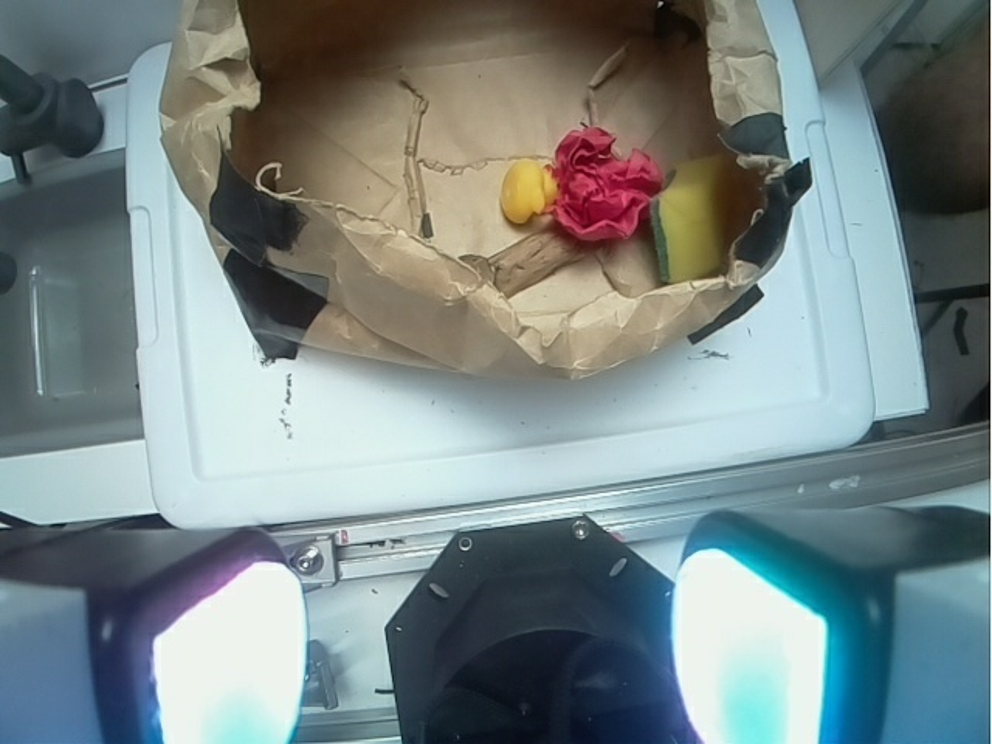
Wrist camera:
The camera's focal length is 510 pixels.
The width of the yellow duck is 3 centimetres.
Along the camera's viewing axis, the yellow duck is 27 centimetres out.
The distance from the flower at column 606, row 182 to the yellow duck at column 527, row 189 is 4 centimetres.
